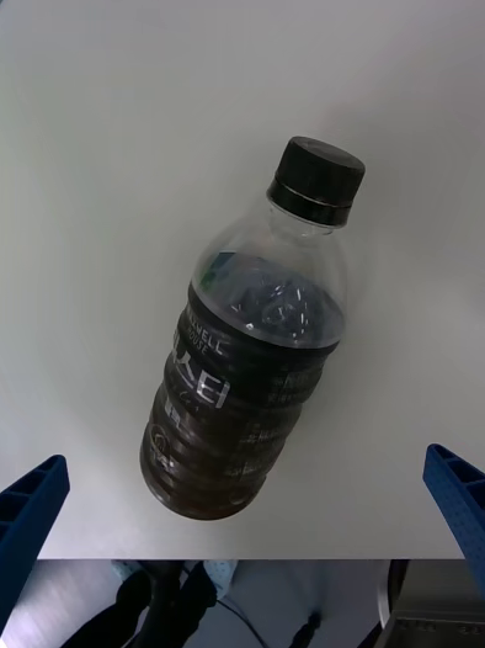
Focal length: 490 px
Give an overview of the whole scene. A plastic bottle with a dark label printed with Korean lettering lies at an angle on a plain white surface. Blue gripper fingers reach in from the left and right edges. Beyond the edge of the surface, at the bottom of the view, there are dark shapes and a cable.
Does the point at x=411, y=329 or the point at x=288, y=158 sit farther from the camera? point at x=411, y=329
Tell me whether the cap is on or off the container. The cap is on.
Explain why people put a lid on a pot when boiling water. A lid traps heat and steam, so the water boils faster.
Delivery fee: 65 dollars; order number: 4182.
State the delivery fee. 65 dollars
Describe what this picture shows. A clear plastic bottle with a black cap and a dark label lies on a white surface between two blue gripper fingers.
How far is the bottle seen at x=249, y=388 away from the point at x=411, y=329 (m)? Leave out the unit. 0.08
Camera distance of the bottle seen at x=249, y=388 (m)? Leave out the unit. 0.19
